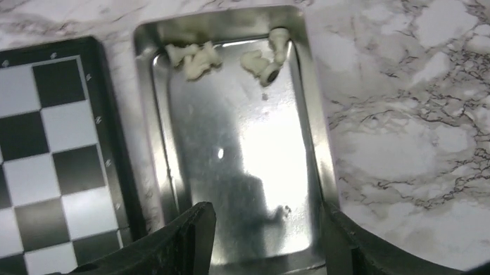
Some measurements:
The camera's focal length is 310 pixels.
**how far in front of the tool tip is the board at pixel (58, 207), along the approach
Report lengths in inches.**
Approx. 1.4in.

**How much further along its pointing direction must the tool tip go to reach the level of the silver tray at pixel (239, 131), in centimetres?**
Looks like 9.7cm.

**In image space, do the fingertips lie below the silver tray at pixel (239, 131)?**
Yes.

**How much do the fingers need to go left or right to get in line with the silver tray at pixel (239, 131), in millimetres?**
Should be 24mm left.

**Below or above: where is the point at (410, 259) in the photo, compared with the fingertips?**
In the photo, the point at (410, 259) is below the fingertips.

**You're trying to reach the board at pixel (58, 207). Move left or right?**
My answer: left.

